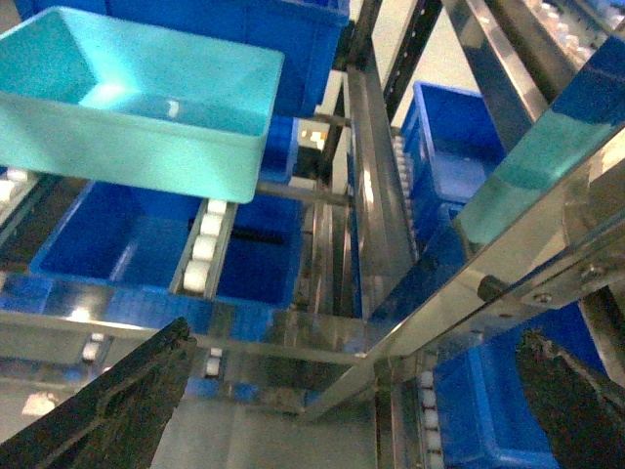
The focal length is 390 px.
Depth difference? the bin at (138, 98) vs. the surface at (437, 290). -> 33.3 cm
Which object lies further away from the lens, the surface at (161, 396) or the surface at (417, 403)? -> The surface at (417, 403)
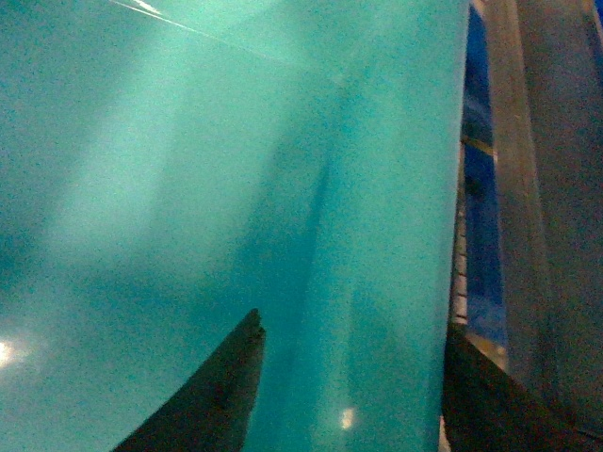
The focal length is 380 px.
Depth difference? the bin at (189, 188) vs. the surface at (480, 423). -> 9.0 cm
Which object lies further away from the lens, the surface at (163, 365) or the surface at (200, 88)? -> The surface at (200, 88)
